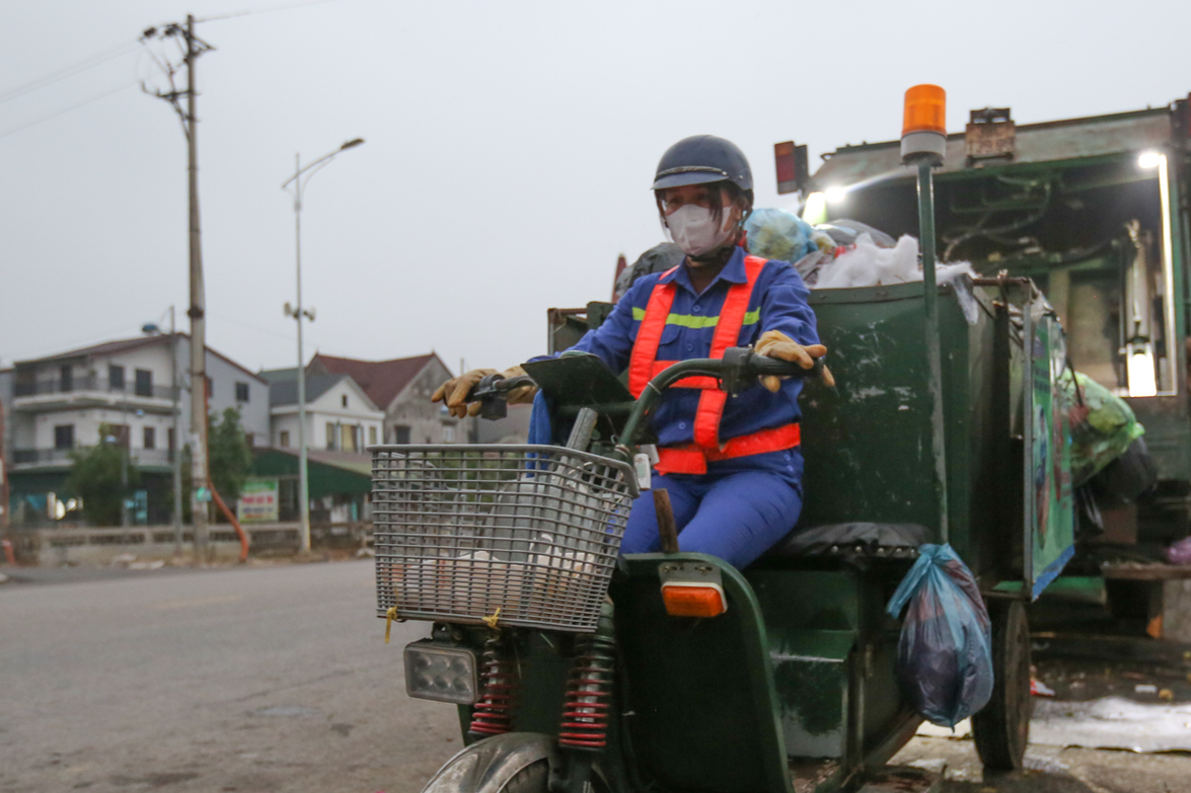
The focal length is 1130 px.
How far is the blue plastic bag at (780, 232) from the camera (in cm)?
379.7
